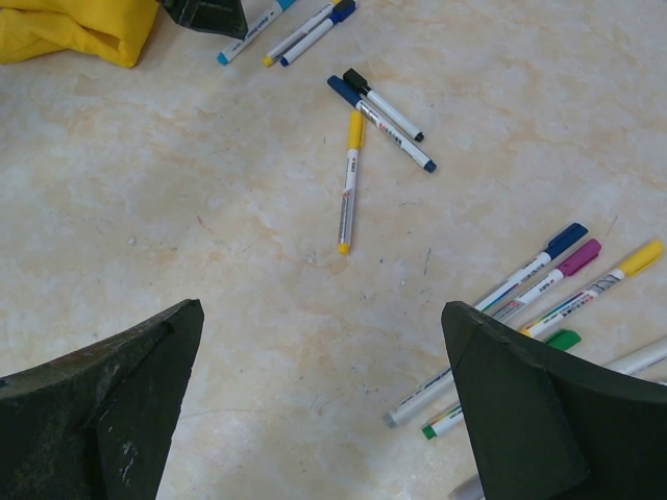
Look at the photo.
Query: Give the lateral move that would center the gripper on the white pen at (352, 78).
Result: Right by 0.9 in.
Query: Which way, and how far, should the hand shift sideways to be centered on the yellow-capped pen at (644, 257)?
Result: Right by 10.0 in.
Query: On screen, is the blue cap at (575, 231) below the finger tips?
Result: No.
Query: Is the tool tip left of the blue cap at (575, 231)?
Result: Yes.
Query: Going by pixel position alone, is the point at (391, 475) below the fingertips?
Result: Yes.
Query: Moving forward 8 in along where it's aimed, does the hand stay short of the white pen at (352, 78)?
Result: Yes.
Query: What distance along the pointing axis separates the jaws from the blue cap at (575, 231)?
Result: 5.9 in.
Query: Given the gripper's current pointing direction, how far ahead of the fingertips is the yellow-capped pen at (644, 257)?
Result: 4.9 in.
